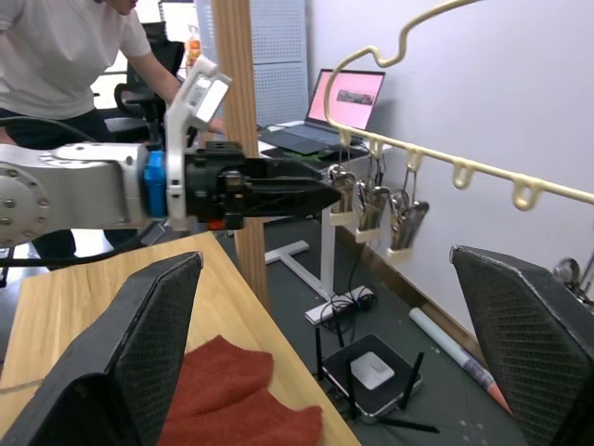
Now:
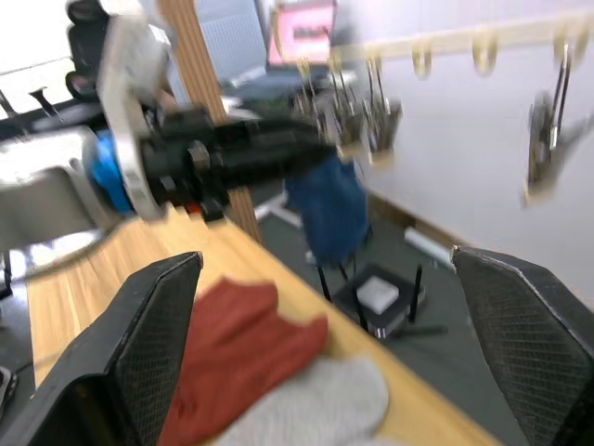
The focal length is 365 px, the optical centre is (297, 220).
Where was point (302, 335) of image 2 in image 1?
[291, 424]
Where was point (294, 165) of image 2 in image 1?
moved
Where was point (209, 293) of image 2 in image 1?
[201, 348]
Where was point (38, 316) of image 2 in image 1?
[20, 331]
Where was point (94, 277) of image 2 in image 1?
[88, 297]
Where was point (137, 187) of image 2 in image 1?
moved
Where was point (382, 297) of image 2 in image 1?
[376, 376]
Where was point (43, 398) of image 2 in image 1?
on the gripper
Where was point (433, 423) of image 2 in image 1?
out of view
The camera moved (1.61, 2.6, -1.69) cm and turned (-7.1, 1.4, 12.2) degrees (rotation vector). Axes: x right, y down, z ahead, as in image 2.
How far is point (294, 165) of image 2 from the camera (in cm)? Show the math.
Match in image 1: it moved, so can't triangulate
Depth ≈ 21.3 cm
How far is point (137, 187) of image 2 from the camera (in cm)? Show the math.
Match in image 1: it moved, so can't triangulate
Depth ≈ 19.6 cm
